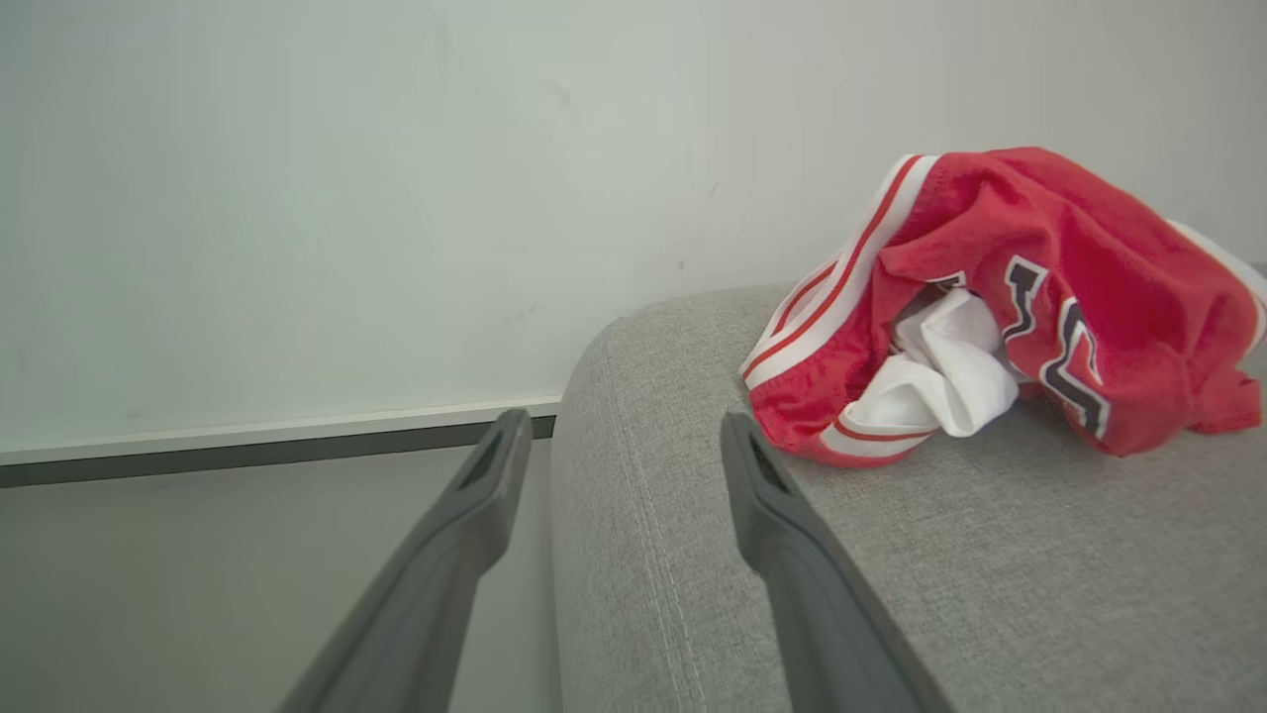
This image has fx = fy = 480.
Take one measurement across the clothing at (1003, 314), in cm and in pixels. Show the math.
Physical size ≈ 9.4 cm
Endpoints: (996, 151), (1007, 407)
Size in pixels = √((1007 - 996)² + (407 - 151)²) = 256 px
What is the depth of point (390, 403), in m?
0.623
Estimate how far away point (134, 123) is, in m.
0.398
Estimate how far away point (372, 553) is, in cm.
54.3
